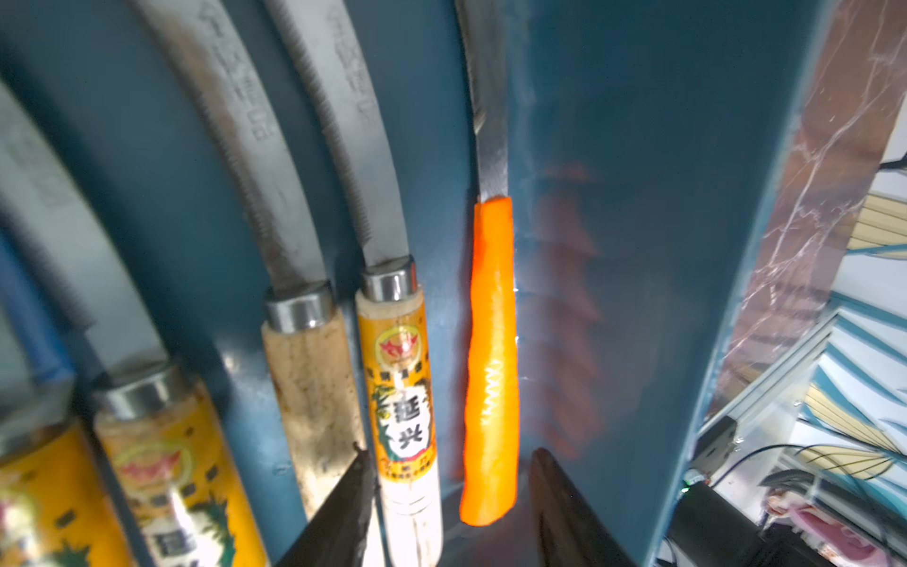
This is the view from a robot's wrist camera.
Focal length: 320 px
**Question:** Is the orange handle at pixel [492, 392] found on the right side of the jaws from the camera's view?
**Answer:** yes

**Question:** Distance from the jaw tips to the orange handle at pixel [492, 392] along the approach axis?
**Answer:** approximately 3.8 centimetres

